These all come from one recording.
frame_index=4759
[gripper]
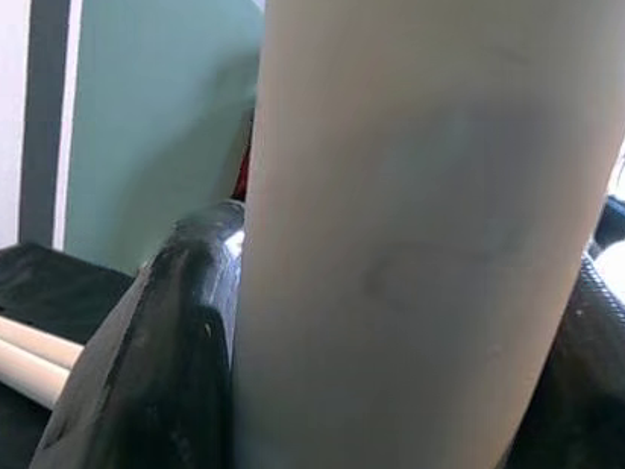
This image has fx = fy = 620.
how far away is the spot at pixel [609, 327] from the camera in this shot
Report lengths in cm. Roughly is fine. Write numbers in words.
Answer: Six centimetres
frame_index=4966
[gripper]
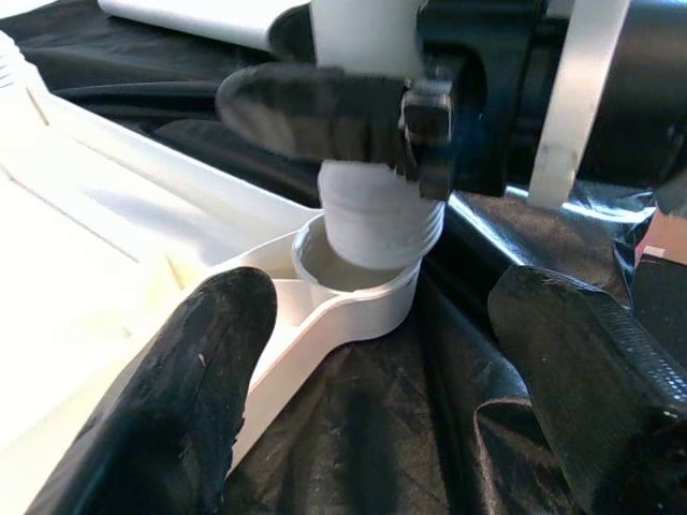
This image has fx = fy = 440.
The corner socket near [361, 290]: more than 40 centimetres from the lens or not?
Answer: No
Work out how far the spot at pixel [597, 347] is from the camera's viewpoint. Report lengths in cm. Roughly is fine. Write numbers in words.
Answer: Seven centimetres
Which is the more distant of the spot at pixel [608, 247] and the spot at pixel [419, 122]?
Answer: The spot at pixel [608, 247]
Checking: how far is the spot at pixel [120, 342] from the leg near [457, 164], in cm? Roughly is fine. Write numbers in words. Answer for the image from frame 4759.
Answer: Four centimetres
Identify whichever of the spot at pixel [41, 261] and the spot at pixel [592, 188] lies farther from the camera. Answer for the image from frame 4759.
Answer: The spot at pixel [41, 261]
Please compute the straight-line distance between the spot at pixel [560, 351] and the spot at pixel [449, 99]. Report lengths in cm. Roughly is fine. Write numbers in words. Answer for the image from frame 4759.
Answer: Three centimetres
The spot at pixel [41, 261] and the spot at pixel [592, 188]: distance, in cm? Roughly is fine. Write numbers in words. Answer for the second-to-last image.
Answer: Eighty-six centimetres
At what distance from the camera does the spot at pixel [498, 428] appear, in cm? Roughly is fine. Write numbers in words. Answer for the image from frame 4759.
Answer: Six centimetres
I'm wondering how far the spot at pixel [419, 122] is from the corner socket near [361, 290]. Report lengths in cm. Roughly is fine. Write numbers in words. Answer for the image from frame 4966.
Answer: Nine centimetres
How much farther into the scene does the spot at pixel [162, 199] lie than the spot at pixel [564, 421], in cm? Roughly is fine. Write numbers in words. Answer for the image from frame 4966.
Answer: Sixteen centimetres
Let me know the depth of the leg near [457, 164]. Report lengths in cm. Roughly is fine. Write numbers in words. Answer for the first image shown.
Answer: Five centimetres
